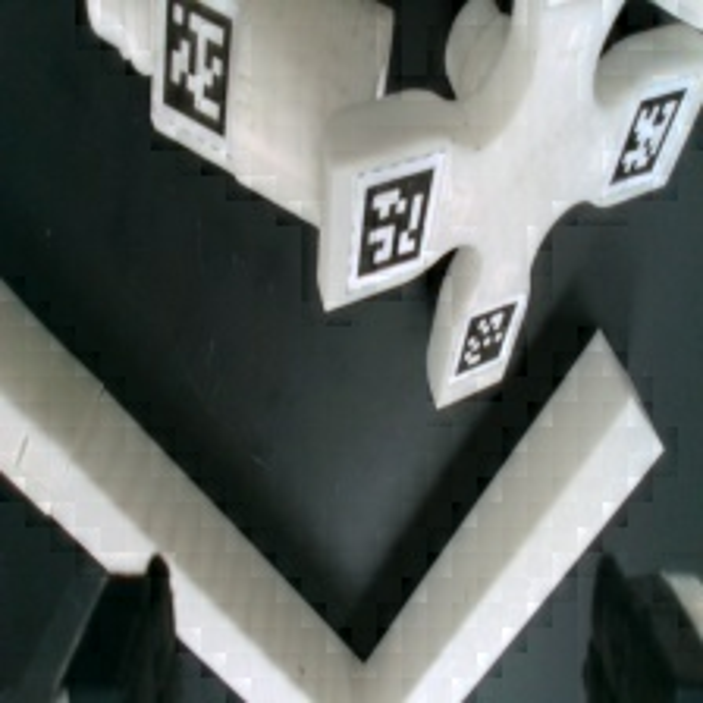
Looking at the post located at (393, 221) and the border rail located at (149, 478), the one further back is the border rail.
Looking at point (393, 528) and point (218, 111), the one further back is point (393, 528).
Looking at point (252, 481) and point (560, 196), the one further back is point (252, 481).
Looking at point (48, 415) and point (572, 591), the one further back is point (572, 591).
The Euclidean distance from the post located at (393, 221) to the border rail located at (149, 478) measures 5.5 inches.
